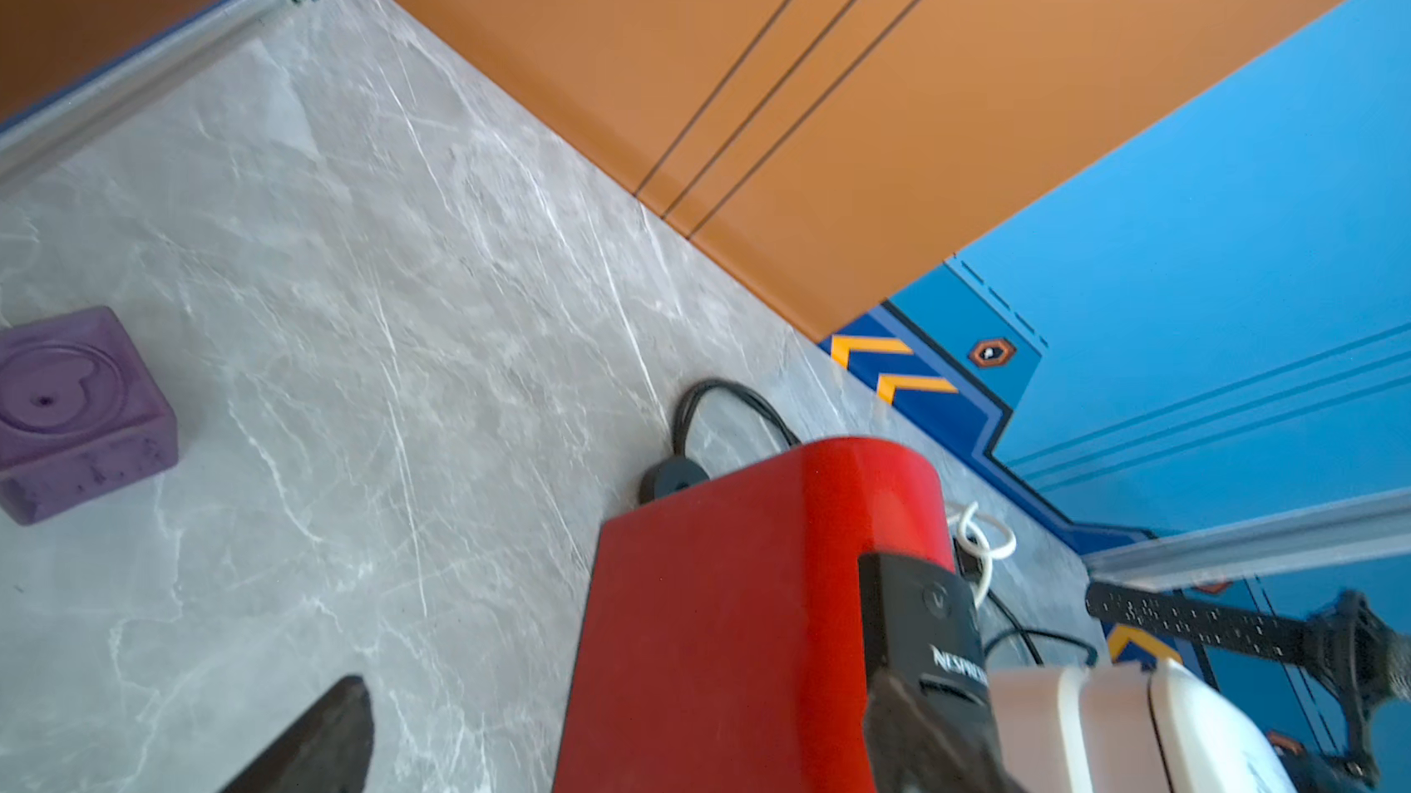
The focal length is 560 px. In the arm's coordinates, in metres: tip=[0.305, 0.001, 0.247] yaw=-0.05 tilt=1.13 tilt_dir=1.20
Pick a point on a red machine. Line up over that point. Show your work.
Red machine: at (707, 630)
Spot straight below the gripper: (344, 741)
Gap right in the image ≈ 0.130 m
Gap up in the image ≈ 0.043 m
Image right, in the arm's axes = (cos(yaw), sin(yaw)) = (cos(-0.05), sin(-0.05)) = (0.999, -0.050)
Image up, in the arm's axes = (-sin(yaw), cos(yaw)) = (0.050, 0.999)
Move = gap right · image right + gap up · image up = 0.130 · (0.999, -0.050) + 0.043 · (0.050, 0.999) = (0.132, 0.036) m
New position = tip + move = (0.305, 0.001) + (0.132, 0.036) = (0.437, 0.037) m
Distance to move = √(0.132² + 0.036²) = 0.137 m
Lined up before moving (within 0.02 m)? 0.137 ≥ 0.02, so no
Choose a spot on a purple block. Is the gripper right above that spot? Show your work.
Purple block: at (49, 410)
Spot straight below the gripper: (344, 741)
Gap right in the image ≈ -0.139 m
Gap up in the image ≈ 0.097 m
Image right, in the arm's axes = (cos(yaw), sin(yaw)) = (cos(-0.05), sin(-0.05)) = (0.999, -0.050)
Image up, in the arm's axes = (-sin(yaw), cos(yaw)) = (0.050, 0.999)
Move = gap right · image right + gap up · image up = -0.139 · (0.999, -0.050) + 0.097 · (0.050, 0.999) = (-0.134, 0.104) m
New position = tip + move = (0.305, 0.001) + (-0.134, 0.104) = (0.171, 0.105) m
Distance to move = √((-0.134)² + 0.104²) = 0.170 m
Lined up (within 0.02 m)? 0.170 ≥ 0.02, so no
